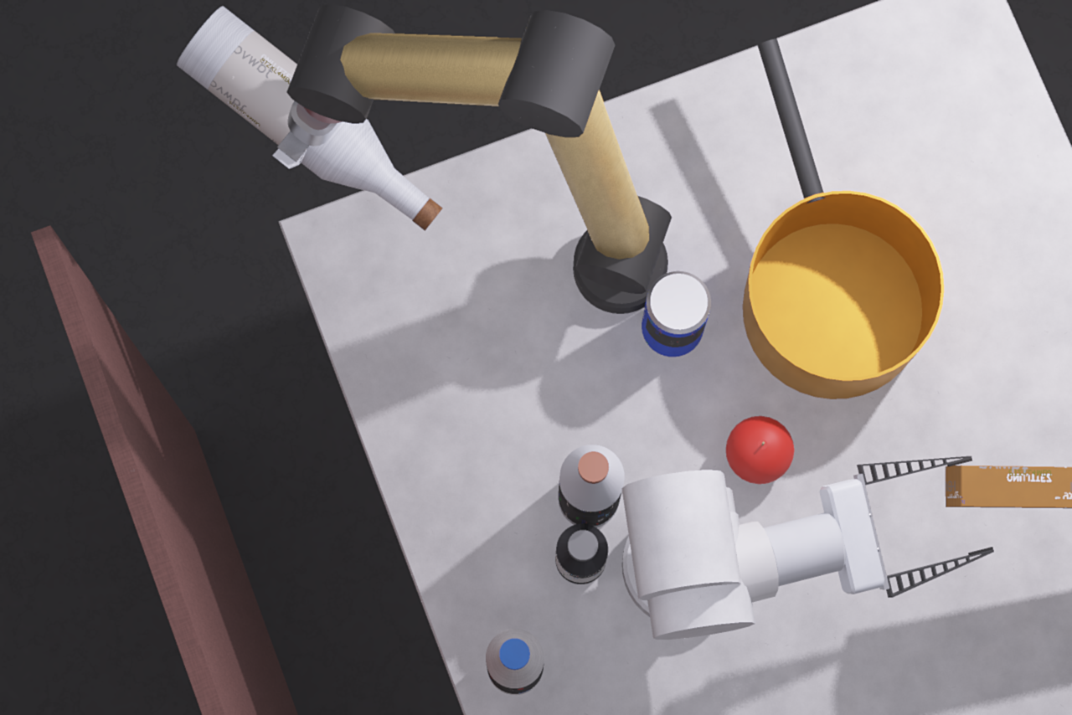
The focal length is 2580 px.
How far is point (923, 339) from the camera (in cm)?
265.4
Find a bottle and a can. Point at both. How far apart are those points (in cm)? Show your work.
Bottle: at (515, 661), depth: about 252.0 cm
Can: at (676, 313), depth: about 261.7 cm
Offset in the image plane: about 37.9 cm
Depth offset = 261.7 - 252.0 = 9.7 cm
Distance = sqrt(offset in the image plane^2 + depth offset^2) = sqrt(37.9^2 + 9.7^2) = 39.1 cm
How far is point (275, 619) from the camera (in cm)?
356.4
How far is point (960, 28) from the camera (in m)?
2.809
